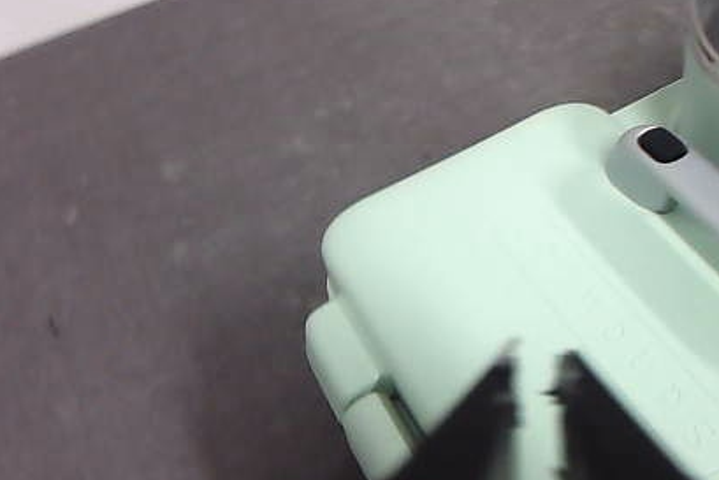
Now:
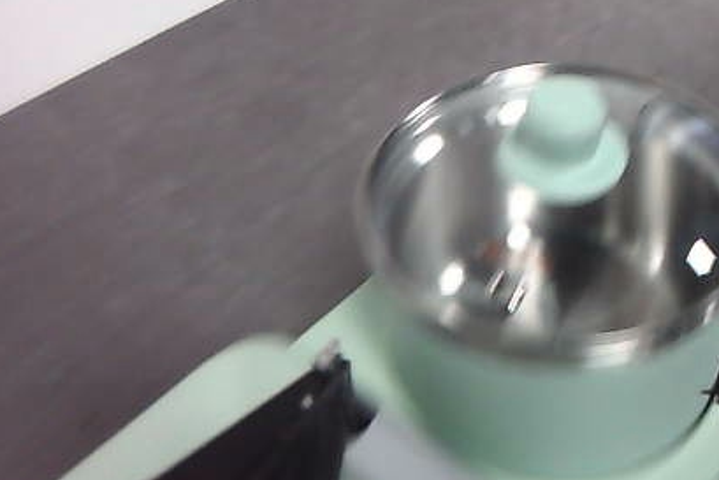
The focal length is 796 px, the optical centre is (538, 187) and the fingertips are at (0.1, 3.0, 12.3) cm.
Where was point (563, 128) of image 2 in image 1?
out of view
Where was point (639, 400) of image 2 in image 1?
out of view
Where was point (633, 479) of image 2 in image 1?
out of view
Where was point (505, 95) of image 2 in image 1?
out of view
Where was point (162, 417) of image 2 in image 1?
[499, 147]
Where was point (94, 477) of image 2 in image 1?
[444, 175]
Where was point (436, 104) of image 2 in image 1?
out of view
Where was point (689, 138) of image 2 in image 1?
out of view
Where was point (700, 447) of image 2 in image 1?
out of view
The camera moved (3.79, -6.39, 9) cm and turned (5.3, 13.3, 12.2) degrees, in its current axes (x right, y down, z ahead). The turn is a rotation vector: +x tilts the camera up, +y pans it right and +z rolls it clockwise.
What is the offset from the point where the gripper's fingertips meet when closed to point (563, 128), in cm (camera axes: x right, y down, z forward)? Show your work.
In image 1: out of view, so can't triangulate
Depth ≈ 28.8 cm
Right of the camera = (x - centre x) * depth / focal length = (563 - 538) * 28.8 / 796 = 0.9 cm
Down from the camera = (y - centre y) * depth / focal length = (128 - 187) * 28.8 / 796 = -2.1 cm
Offset = (right, down, depth) - fingertips = (0.9, -2.1, 28.8) - (0.1, 3.0, 12.3) = (0.8, -5.1, 16.5) cm
Would the fingertips close on that exact spot? no
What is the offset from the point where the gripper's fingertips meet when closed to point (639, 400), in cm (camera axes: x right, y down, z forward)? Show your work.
In image 1: out of view, so can't triangulate
Depth ≈ 28.7 cm
Right of the camera = (x - centre x) * depth / focal length = (639 - 538) * 28.7 / 796 = 3.6 cm
Down from the camera = (y - centre y) * depth / focal length = (400 - 187) * 28.7 / 796 = 7.7 cm
Offset = (right, down, depth) - fingertips = (3.6, 7.7, 28.7) - (0.1, 3.0, 12.3) = (3.5, 4.7, 16.4) cm
Would the fingertips close on that exact spot? no
